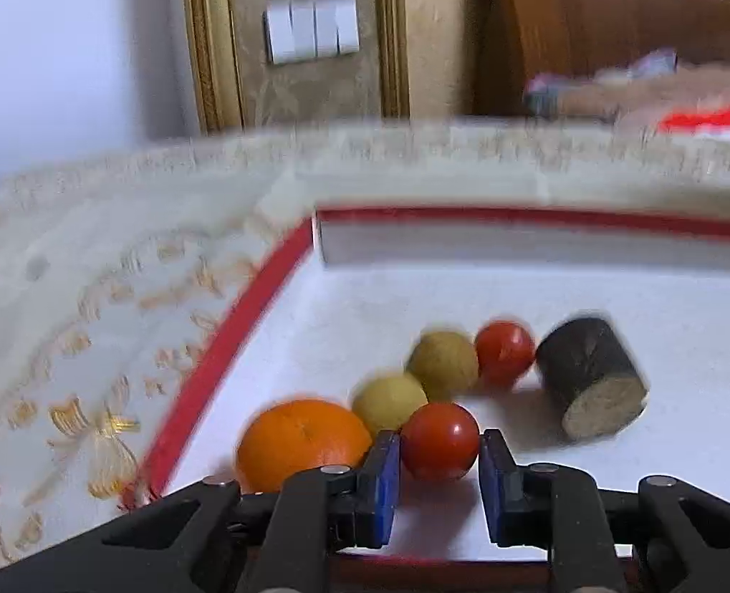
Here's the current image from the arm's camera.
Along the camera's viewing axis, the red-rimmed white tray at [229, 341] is 20.6 centimeters out.
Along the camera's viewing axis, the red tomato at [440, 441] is 14.7 centimeters out.
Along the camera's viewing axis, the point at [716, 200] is 35.6 centimeters out.
